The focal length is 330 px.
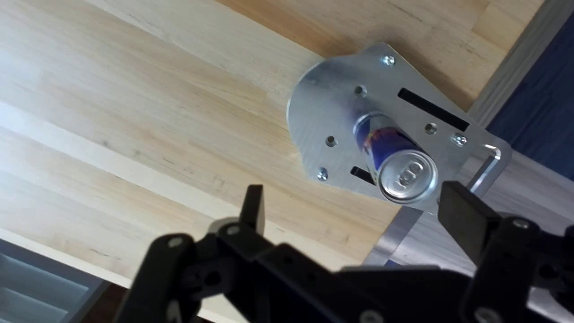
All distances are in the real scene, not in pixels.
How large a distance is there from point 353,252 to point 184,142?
293mm

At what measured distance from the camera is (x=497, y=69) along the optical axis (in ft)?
1.294

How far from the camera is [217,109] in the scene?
0.424 m

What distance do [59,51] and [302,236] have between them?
402 mm

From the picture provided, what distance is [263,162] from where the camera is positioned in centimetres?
44.8

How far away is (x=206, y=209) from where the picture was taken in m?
0.478

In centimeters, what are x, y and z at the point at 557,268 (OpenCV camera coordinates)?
(8.8, 3.6, 10.7)

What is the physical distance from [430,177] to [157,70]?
33.9 cm

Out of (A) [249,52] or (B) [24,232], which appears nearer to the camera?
(A) [249,52]

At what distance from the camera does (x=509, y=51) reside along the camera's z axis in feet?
1.271

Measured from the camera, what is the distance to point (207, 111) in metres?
0.425

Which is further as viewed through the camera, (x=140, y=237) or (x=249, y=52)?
(x=140, y=237)

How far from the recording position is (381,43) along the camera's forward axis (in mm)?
370

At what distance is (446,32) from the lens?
1.253 ft

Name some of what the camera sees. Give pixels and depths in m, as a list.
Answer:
- can (396,154): 0.282 m
- metal plate (318,108): 0.399 m

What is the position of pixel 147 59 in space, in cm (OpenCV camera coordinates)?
(-17.6, -12.1, 40.5)

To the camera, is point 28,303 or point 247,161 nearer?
point 247,161

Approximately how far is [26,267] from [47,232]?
0.611 metres
